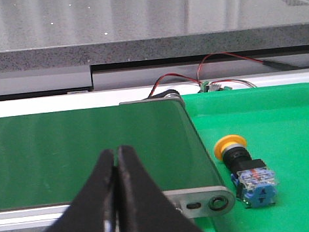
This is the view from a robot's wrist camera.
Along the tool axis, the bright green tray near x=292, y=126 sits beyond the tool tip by 27.4 centimetres.
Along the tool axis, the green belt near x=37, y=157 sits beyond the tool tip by 16.8 centimetres.
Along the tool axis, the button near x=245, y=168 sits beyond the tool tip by 17.2 centimetres.
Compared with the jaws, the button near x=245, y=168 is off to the right.
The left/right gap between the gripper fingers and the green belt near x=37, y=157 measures 7.6 centimetres left.
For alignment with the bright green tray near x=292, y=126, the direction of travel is right.
